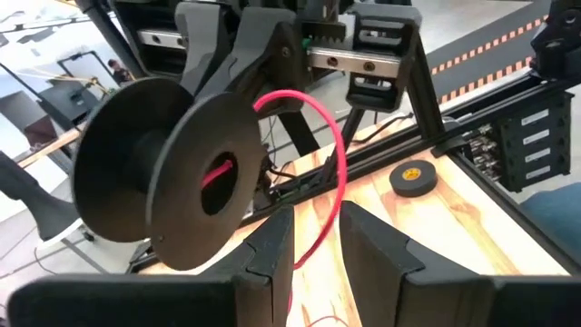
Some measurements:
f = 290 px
How far is the surface at (416,38) from me, looking through this camera?
=> 0.15 m.
How far is the surface at (69,24) from me, looking through this camera?
=> 3.72 m.
How far is the surface at (438,78) from me, looking through this camera?
=> 2.26 m.
How far is the surface at (507,103) from me, looking through this camera?
=> 0.53 m.
How far is the surface at (74,118) from me, looking through this camera?
=> 3.21 m.
How far is the surface at (49,256) from me, looking through this camera?
=> 2.96 m.
Estimate the distance from the camera to the surface at (300,298).
=> 0.43 m.
What is the distance between the surface at (438,78) and the surface at (416,38), measured point to point?
=> 2.44 m.
